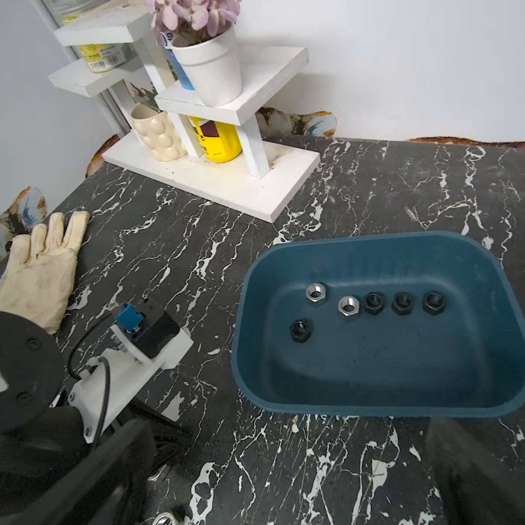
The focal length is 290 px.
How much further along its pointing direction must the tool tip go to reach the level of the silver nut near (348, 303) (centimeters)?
I'd say 22.3 cm.

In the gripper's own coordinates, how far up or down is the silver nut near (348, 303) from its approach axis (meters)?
The gripper should go 0.099 m down.

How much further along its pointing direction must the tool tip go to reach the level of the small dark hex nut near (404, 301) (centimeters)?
I'd say 21.6 cm.

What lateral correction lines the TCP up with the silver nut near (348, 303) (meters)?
Approximately 0.064 m right.

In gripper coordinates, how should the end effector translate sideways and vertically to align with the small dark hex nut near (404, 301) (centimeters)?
It's 12.4 cm right and 9.2 cm down.

